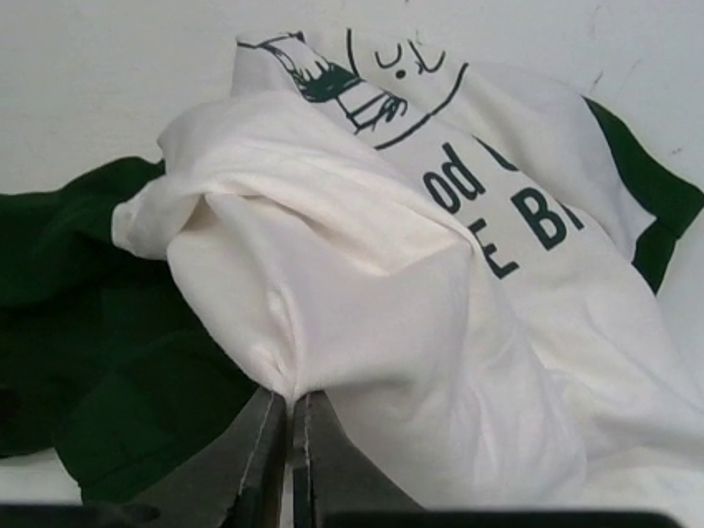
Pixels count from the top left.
1. Tell me: pixel [640, 426] or pixel [57, 237], which is nearer the camera? Answer in a sentence.
It looks like pixel [640, 426] is nearer.
2. Tell me: pixel [622, 19] or pixel [656, 240], which is nearer the camera? Answer in a sentence.
It looks like pixel [656, 240] is nearer.
3. What distance is pixel [17, 257] from the camera at? A rough figure will do. Tell me briefly.
Close to 350 mm.
